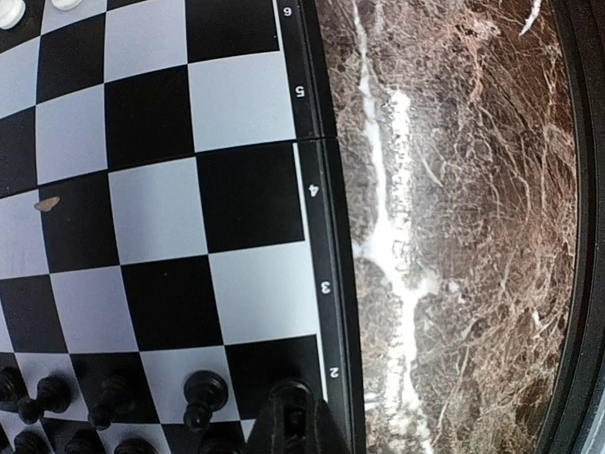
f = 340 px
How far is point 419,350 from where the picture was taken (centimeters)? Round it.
13 centimeters.
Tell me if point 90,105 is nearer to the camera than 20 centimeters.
Yep.
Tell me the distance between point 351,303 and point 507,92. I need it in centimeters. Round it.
12 centimeters.
